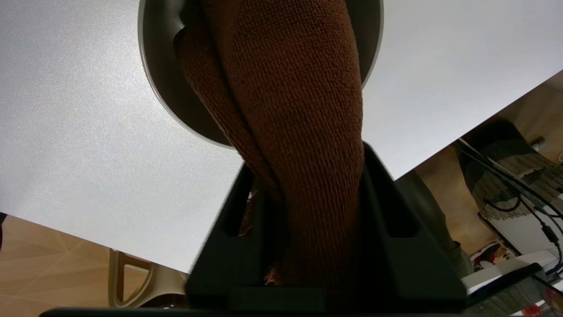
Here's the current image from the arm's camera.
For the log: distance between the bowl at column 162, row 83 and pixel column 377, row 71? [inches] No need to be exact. I'd say 7in.
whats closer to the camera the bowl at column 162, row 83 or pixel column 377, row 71 I'd say the bowl at column 162, row 83.
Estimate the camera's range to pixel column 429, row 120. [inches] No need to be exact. I'd estimate 12in.
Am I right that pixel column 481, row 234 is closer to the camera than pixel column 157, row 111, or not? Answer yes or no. no
